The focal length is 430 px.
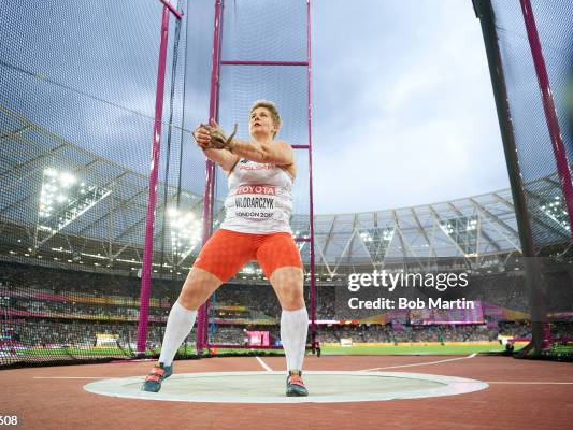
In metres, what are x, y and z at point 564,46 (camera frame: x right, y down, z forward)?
(3.46, -2.09, 5.41)

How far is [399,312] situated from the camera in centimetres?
3613

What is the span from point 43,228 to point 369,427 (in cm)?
911

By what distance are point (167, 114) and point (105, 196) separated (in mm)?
7358

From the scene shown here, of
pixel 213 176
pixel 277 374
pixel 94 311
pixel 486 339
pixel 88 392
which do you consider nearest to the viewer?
pixel 88 392

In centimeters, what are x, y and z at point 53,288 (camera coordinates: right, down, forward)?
(-927, 292, 1679)

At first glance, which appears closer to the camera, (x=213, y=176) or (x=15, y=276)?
(x=213, y=176)

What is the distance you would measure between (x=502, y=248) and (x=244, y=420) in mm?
40244

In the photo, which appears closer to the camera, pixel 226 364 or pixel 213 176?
pixel 226 364

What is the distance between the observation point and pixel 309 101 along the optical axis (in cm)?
1080

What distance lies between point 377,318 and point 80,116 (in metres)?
34.0

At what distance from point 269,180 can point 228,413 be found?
5.19ft

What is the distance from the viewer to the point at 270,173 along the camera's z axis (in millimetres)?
2956

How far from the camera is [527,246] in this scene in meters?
7.41

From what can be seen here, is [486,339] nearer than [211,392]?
No

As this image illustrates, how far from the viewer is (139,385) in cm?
311

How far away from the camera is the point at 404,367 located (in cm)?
618

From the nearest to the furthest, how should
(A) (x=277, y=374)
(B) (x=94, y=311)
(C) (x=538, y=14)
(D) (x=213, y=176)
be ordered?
(A) (x=277, y=374) < (C) (x=538, y=14) < (D) (x=213, y=176) < (B) (x=94, y=311)

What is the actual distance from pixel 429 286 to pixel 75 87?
1044 inches

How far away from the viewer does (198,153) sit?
8.77 metres

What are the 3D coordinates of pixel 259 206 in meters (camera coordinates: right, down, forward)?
(-0.18, -0.06, 2.90)

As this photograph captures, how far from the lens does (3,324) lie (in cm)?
1069

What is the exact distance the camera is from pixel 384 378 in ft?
12.3
